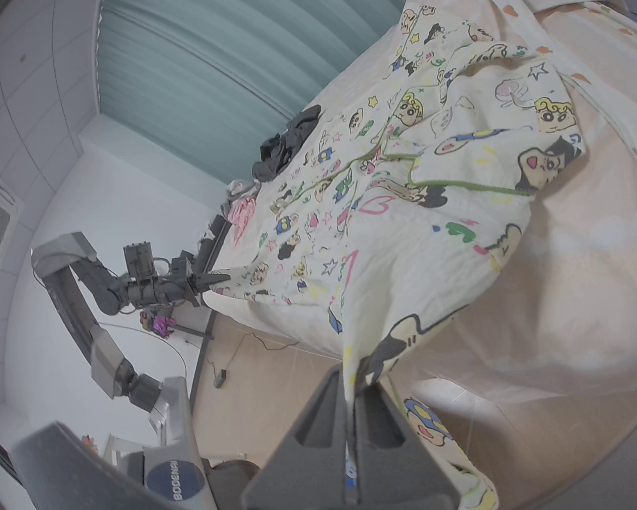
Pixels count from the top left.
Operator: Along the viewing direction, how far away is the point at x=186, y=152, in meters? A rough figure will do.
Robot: Roughly 2.33 meters.
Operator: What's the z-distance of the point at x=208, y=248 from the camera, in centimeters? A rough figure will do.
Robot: That's 261 centimeters.
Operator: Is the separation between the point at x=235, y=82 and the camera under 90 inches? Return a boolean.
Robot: True
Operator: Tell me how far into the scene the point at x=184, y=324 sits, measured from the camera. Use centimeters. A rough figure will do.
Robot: 246 centimeters, roughly.
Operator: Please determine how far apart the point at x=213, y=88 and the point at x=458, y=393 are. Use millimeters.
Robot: About 2531 millimeters apart.
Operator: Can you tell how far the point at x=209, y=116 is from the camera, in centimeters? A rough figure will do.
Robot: 182 centimeters, roughly.
